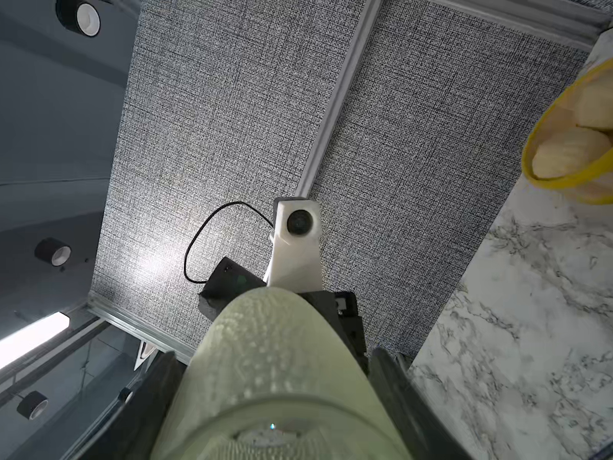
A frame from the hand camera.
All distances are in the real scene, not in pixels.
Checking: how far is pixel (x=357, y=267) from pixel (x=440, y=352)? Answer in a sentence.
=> The distance separating pixel (x=357, y=267) and pixel (x=440, y=352) is roughly 23.3 cm.
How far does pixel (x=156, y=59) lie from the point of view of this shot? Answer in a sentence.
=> The distance between the lens and pixel (x=156, y=59) is 60.9 cm.
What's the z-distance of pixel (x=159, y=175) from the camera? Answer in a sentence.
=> In this image, the depth of pixel (x=159, y=175) is roughly 67.4 cm.
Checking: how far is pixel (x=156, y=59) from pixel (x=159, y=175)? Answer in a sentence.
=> The distance of pixel (x=156, y=59) from pixel (x=159, y=175) is about 28.1 cm.
